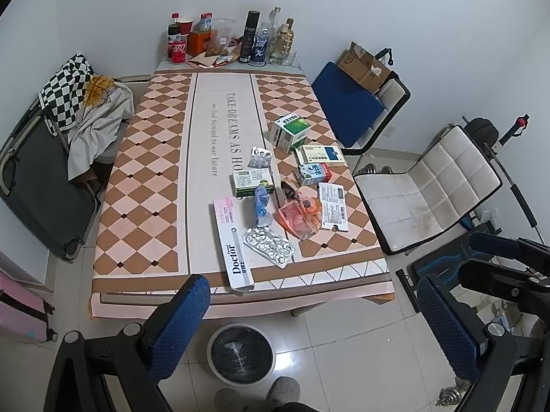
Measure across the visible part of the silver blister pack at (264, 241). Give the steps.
True size ≈ 11.0 cm
Edges: (247, 230), (290, 258)
Size in the image = √((290 − 247)² + (258 − 230)²) = 51 px
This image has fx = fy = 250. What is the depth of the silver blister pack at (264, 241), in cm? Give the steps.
Distance = focal length × true size / size in the image = 250 × 11.0 / 51 = 53.9 cm
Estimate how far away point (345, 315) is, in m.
1.20
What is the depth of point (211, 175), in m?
0.58
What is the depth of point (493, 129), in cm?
143.1
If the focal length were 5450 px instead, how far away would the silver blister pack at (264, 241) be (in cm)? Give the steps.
Distance = focal length × true size / size in the image = 5450 × 11.0 / 51 = 1175.5 cm
